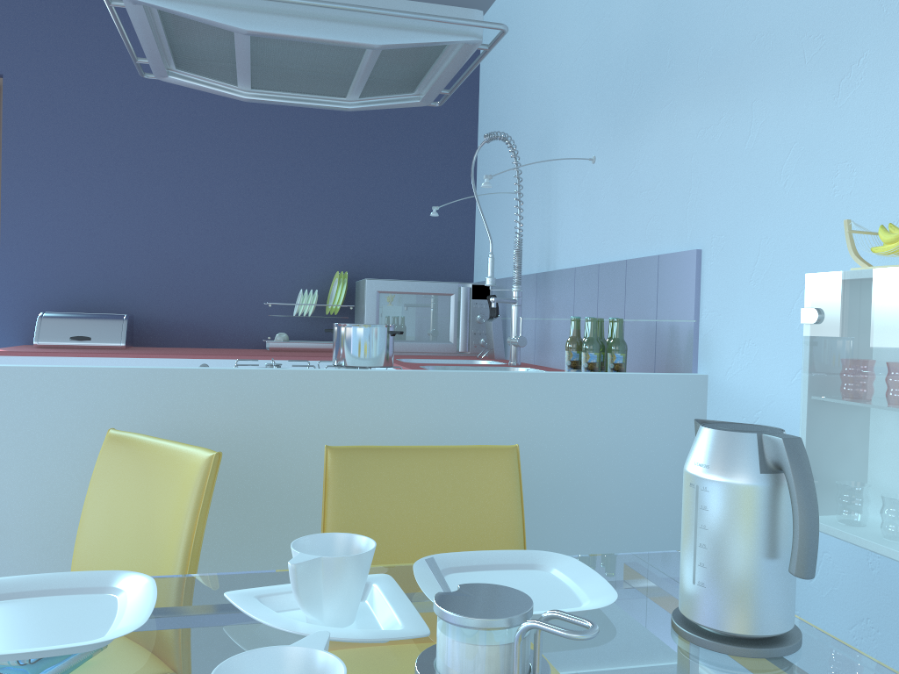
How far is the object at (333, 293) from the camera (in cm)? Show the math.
Edges: (337, 271), (327, 314)
True size ≈ 21.5 cm
Size in pixels = √((337 − 327)² + (314 − 271)²) = 44 px
Focal length ≈ 780 px
Distance from the camera = focal length × true size / size in pixels = 780 × 21.5 / 44 = 381.1 cm
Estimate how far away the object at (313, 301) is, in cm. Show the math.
Edges: (315, 290), (310, 316)
True size ≈ 13.1 cm
Size in pixels = √((315 − 310)² + (316 − 290)²) = 26 px
Distance from the camera = focal length × true size / size in pixels = 780 × 13.1 / 26 = 393.0 cm
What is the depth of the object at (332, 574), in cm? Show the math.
Edges: (332, 532), (332, 626)
True size ≈ 10.0 cm
Size in pixels = 626 − 532 = 94 px
Distance from the camera = focal length × true size / size in pixels = 780 × 10.0 / 94 = 83.0 cm
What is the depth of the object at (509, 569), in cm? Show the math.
Edges: (417, 583), (610, 583)
True size ≈ 23.2 cm
Size in pixels = 610 − 417 = 193 px
Distance from the camera = focal length × true size / size in pixels = 780 × 23.2 / 193 = 93.8 cm
